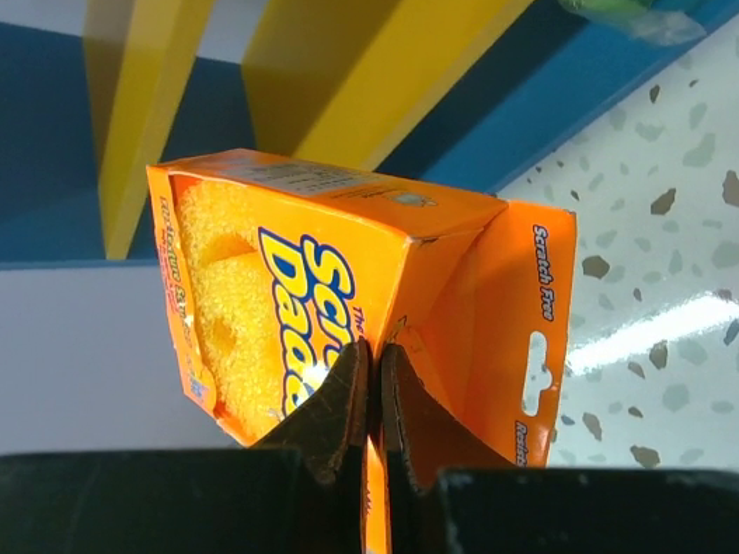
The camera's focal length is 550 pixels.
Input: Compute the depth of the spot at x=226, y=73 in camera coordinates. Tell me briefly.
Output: The range from the camera to the spot at x=226, y=73 is 512 millimeters.
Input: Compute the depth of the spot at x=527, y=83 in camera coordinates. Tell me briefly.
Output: The range from the camera to the spot at x=527, y=83 is 401 millimeters.
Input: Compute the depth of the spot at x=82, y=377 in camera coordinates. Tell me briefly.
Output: The range from the camera to the spot at x=82, y=377 is 856 millimeters.
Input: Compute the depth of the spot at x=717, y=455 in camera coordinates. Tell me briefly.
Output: The range from the camera to the spot at x=717, y=455 is 308 millimeters.
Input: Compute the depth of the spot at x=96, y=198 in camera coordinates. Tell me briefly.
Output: The range from the camera to the spot at x=96, y=198 is 404 millimeters.
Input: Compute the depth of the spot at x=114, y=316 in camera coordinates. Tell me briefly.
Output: The range from the camera to the spot at x=114, y=316 is 918 millimeters.
